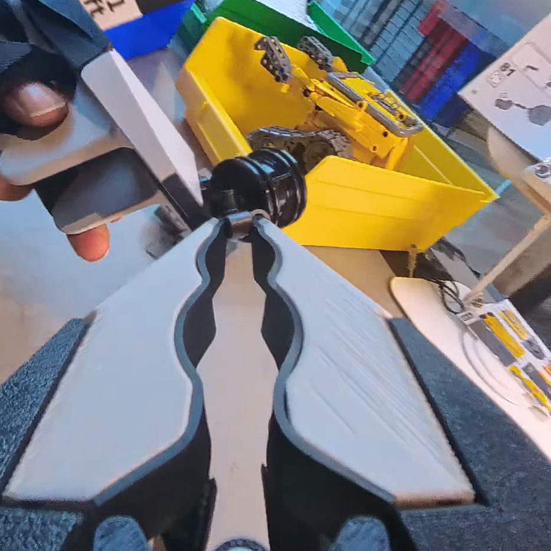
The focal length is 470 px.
(1) Compute the norm of the vector from the point at (260,96) to the point at (462,245). Give it in inches. A rough figure will do. Leave out the unit.
Solution: 104
(2) Which sits in front relative to the camera, the point at (495,185) or the point at (167,71)?
Solution: point at (167,71)
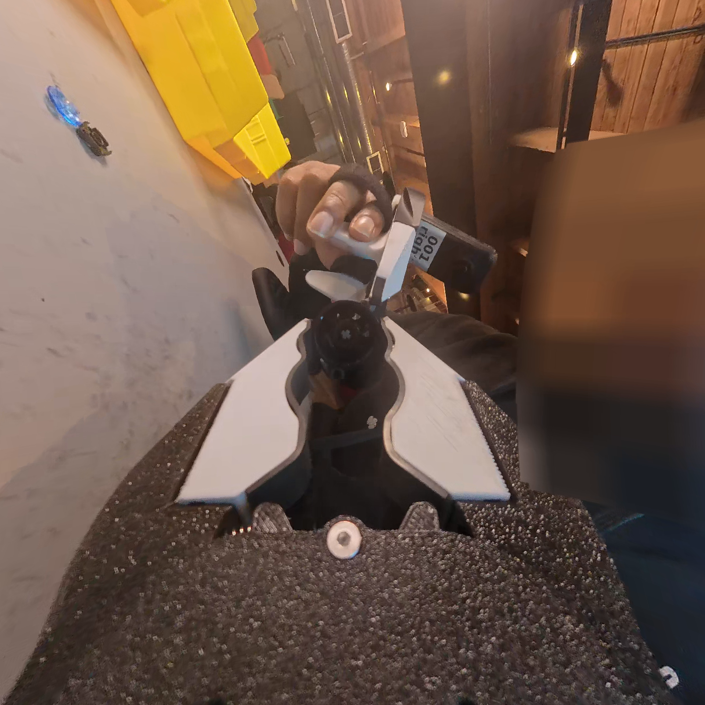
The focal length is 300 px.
(3) Compute the norm of the vector from the point at (105,613) to the point at (158,203). Give it in inches. A rough figure will do. Leave out the unit.
Solution: 10
(4) Which sits in front relative to the camera, the point at (105,613) or the point at (158,203)?
Solution: point at (105,613)
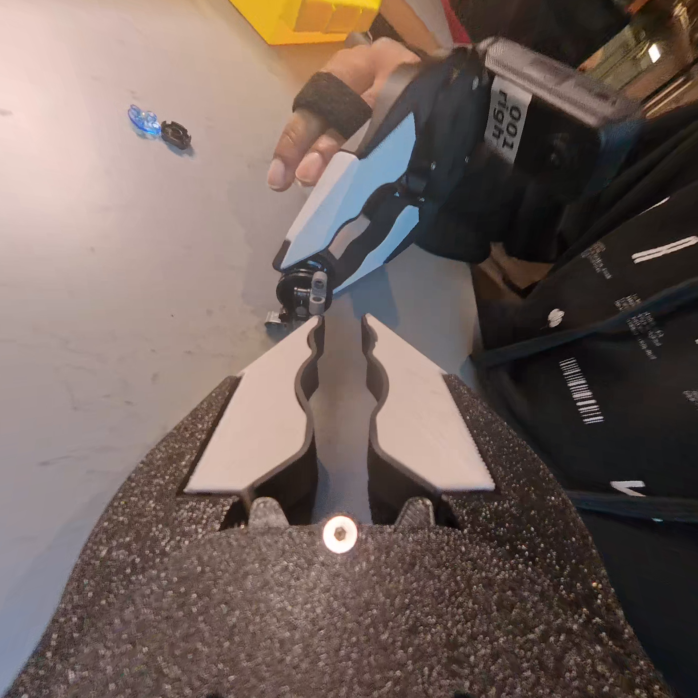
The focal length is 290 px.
(5) Compute the norm of the vector from the point at (57,76) to the point at (33,445). Give it in inches. A rough figure will do. Leave out the unit.
Solution: 7
(6) Which sits in front relative to the camera, the point at (350,554) or the point at (57,76)?
Solution: point at (350,554)
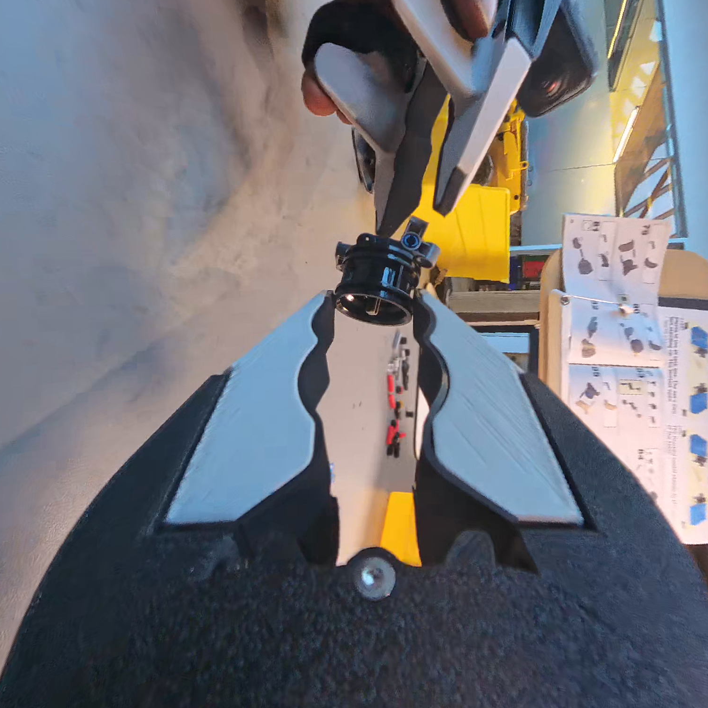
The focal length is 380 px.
(7) Compute the norm of the vector from the point at (161,26) to the point at (536,253). Give it in inches. A rough figure will do. Leave out the unit.
Solution: 173
(8) Which sits in front relative to the camera, the point at (228,426) or the point at (463,75)?
Solution: point at (228,426)
